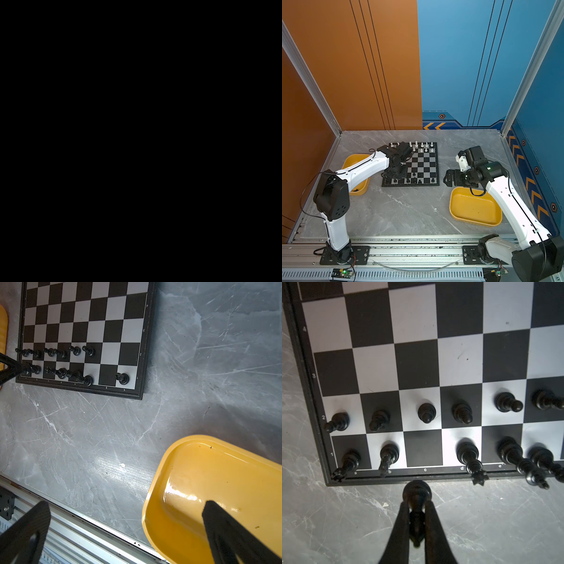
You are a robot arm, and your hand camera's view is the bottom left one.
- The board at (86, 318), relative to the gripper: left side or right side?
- Left, as far as I can tell.
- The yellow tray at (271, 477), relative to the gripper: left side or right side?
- Right, as far as I can tell.
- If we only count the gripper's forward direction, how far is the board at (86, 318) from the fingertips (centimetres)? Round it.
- Looks like 28 centimetres.
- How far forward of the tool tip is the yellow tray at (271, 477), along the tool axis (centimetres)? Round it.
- 9 centimetres or so.
